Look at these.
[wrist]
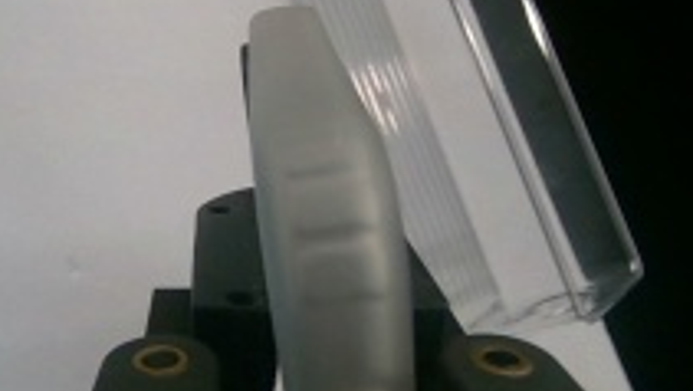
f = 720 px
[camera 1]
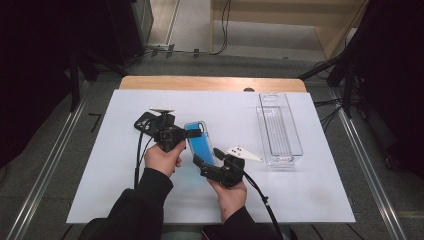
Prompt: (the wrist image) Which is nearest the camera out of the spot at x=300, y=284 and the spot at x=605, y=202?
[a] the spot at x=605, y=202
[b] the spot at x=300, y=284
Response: [b] the spot at x=300, y=284

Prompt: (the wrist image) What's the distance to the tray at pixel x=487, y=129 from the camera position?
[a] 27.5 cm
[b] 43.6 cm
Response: [b] 43.6 cm

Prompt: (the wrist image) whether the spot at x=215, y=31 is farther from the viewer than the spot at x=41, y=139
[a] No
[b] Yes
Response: [b] Yes

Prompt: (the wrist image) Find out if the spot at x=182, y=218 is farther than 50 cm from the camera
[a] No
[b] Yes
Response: [a] No

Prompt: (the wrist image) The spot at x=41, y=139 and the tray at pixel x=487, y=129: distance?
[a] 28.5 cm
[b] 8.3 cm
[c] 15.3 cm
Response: [a] 28.5 cm

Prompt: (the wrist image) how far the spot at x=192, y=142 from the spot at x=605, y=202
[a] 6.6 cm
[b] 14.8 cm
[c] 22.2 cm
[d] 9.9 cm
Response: [c] 22.2 cm

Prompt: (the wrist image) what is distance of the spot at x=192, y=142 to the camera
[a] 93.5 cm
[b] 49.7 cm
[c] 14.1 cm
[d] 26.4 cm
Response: [d] 26.4 cm

